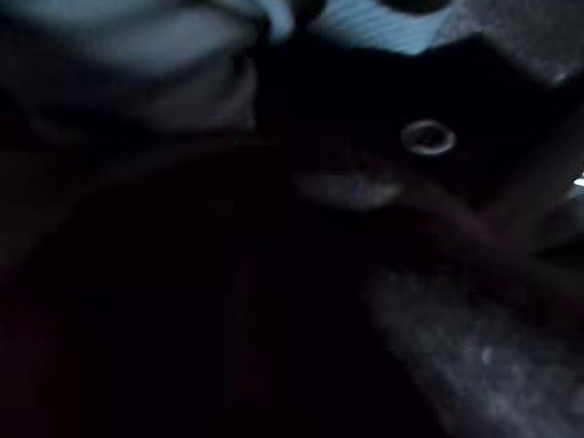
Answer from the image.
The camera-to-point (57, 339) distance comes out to 0.057 m.
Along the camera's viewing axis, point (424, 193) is 0.085 m out.
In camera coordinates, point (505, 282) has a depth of 0.068 m.
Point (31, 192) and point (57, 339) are 0.052 m apart.
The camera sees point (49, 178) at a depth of 0.085 m.
